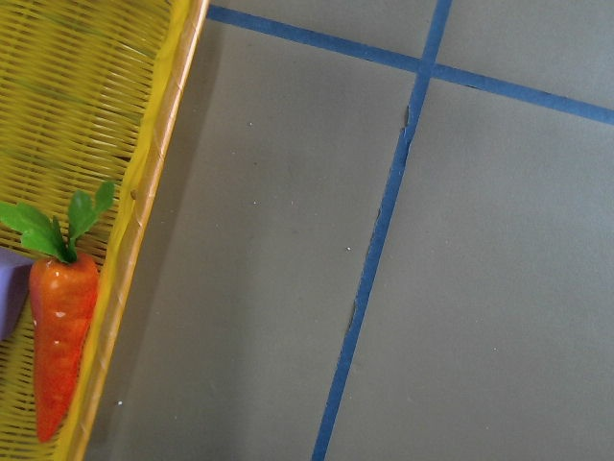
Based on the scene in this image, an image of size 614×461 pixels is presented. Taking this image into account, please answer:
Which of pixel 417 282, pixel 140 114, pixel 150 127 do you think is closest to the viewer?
pixel 150 127

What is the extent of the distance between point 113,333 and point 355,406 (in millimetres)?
186

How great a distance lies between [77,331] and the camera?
0.299m

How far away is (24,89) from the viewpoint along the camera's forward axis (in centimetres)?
30.9

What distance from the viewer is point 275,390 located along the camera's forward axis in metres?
0.340

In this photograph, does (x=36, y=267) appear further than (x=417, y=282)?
No

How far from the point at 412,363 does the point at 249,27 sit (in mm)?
274

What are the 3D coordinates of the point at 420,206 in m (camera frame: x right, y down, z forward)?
(0.083, -0.017, 0.327)

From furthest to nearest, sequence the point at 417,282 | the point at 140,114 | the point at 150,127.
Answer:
the point at 417,282 > the point at 140,114 > the point at 150,127

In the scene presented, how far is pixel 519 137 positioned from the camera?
1.056 ft

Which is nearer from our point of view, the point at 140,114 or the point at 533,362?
the point at 140,114

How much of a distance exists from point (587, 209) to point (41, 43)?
16.08 inches

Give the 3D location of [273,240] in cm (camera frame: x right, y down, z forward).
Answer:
(-2.5, 0.9, 32.8)

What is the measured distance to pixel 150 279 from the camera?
1.082 ft

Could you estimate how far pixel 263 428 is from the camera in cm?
34.3

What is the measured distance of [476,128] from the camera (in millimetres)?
321

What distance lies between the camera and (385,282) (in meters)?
0.332

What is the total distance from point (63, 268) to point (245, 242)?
4.71 inches

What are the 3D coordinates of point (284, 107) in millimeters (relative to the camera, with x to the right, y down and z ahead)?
(-17, -87, 317)

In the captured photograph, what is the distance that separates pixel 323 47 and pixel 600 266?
0.856ft

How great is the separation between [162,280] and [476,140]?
0.252m

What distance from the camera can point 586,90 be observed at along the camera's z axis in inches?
12.55

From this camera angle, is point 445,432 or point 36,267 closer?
point 36,267
